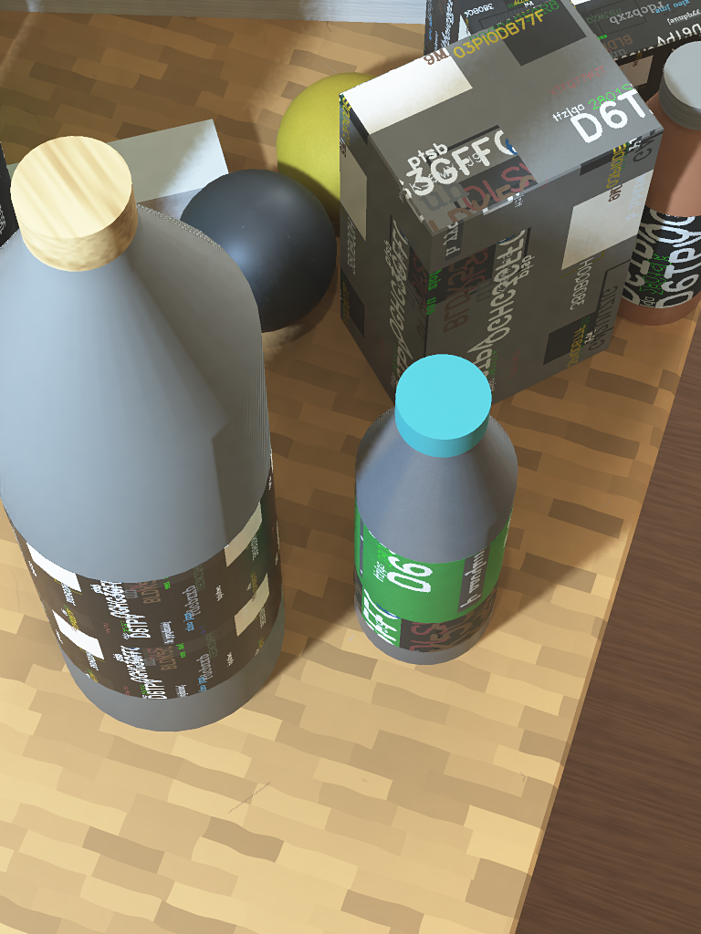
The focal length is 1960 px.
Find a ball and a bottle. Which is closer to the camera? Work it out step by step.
Ball: pixel (270, 240), depth ≈ 76.8 cm
Bottle: pixel (432, 513), depth ≈ 64.1 cm
Depths: 64.1 < 76.8
Answer: bottle
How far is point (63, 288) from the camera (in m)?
0.501
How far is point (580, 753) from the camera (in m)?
1.621
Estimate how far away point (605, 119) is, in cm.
67.5
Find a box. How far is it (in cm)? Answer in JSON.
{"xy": [493, 201], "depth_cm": 66.1}
